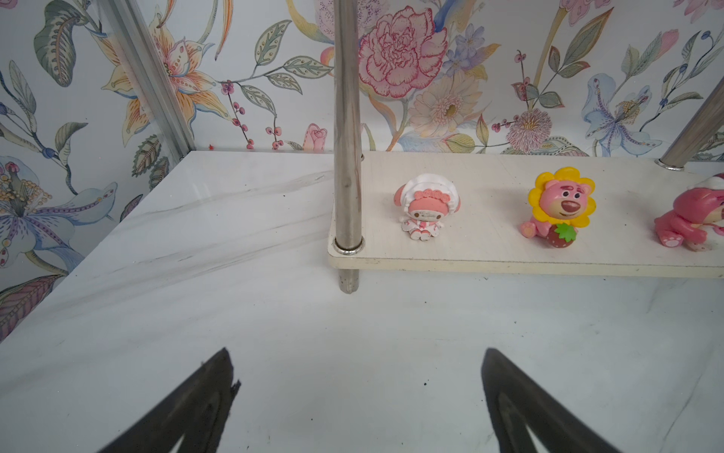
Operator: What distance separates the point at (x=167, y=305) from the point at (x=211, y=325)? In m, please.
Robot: The point at (x=167, y=305) and the point at (x=211, y=325) are 0.059 m apart.
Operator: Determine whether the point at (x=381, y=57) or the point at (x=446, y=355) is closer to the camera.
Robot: Of the two, the point at (x=381, y=57) and the point at (x=446, y=355), the one nearest the camera is the point at (x=446, y=355).
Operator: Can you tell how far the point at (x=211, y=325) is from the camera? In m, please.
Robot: From where the picture was taken, the point at (x=211, y=325) is about 0.256 m away.
